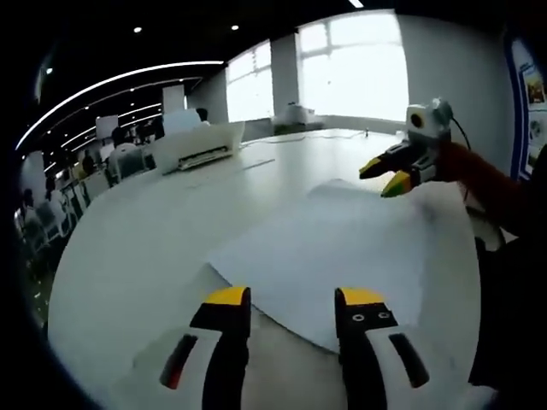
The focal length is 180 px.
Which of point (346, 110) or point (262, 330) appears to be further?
point (346, 110)

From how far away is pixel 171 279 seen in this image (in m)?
0.155

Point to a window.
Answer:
[350, 64]

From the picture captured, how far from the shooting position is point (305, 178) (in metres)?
0.405

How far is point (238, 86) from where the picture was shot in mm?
3457

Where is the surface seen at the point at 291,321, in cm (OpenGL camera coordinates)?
(0.2, -9.0, -11.9)

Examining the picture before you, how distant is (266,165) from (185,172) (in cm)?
30.3

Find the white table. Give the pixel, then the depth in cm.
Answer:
(145,248), 20.0 cm

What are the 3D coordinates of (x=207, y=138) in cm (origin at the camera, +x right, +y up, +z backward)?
(-34.7, 28.4, -67.6)

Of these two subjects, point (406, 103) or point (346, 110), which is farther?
point (346, 110)

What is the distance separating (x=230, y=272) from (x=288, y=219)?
4.62 inches

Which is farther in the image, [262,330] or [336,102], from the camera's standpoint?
[336,102]

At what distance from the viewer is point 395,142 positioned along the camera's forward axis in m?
1.023

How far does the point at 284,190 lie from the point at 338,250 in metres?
0.189

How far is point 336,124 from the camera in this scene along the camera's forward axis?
243.4cm

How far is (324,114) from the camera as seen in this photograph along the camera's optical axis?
98.53 inches

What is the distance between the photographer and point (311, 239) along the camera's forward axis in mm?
211

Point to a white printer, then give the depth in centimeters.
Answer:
(201, 147), 68.3 centimeters

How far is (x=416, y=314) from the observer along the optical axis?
0.102m

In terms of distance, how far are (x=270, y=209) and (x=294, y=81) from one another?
3.034 meters
